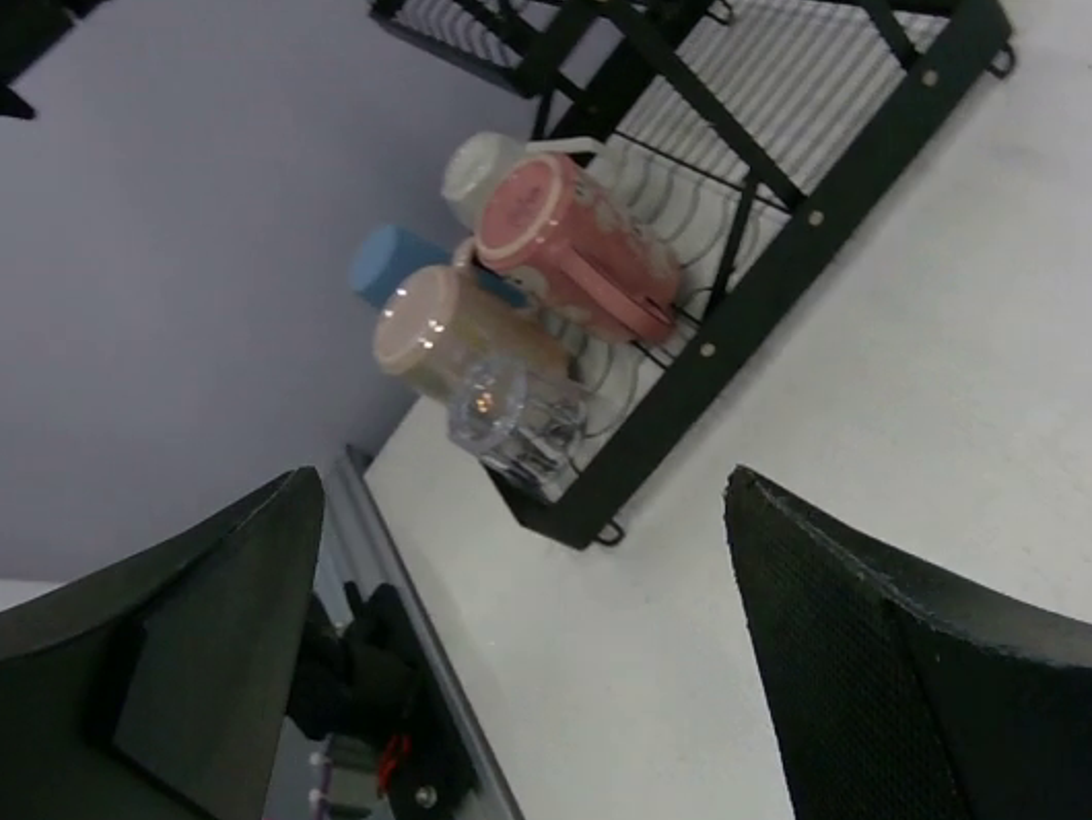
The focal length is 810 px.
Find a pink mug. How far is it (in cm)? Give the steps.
Position in the image: (555, 233)
Edge pixels: (494, 190), (673, 309)
Span in pixels = √((673 − 494)² + (309 − 190)²) = 215 px
Physical span ≈ 14.0 cm
Depth = focal length × physical span / span in pixels = 810 × 14.0 / 215 = 52.7 cm
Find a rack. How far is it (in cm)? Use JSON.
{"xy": [769, 89], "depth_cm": 58.6}
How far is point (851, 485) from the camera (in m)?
0.422
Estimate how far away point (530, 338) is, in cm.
56.5
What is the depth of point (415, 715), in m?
0.560
